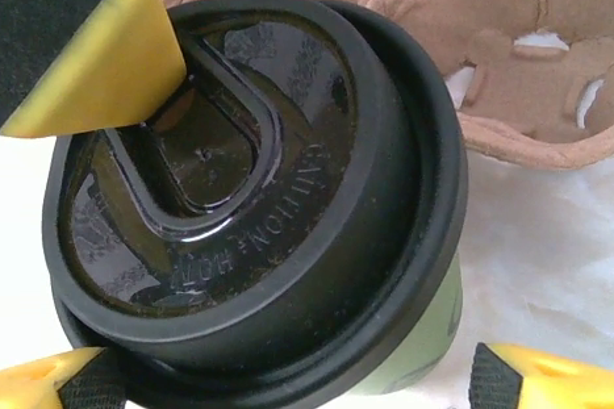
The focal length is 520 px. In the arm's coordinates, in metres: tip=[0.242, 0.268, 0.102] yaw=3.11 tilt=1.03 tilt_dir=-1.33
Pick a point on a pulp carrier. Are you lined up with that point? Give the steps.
Pulp carrier: pixel (609, 12)
Where the gripper would land if it went straight down: (296, 370)
Offset right in the image: about 0.095 m
Offset up in the image: about 0.135 m
Image right, in the arm's axes = (cos(yaw), sin(yaw)) = (cos(3.11), sin(3.11)) = (-1.000, 0.032)
Image up, in the arm's axes = (-sin(yaw), cos(yaw)) = (-0.032, -1.000)
Move = offset right * image right + offset up * image up = 0.095 * (-1.000, 0.032) + 0.135 * (-0.032, -1.000) = (-0.099, -0.132) m
Goal = tip + move = (0.242, 0.268) + (-0.099, -0.132) = (0.143, 0.136) m
Distance to move = sqrt((-0.099)^2 + (-0.132)^2) = 0.165 m
Lined up (within 0.02 m)? 0.165 >= 0.02, so no
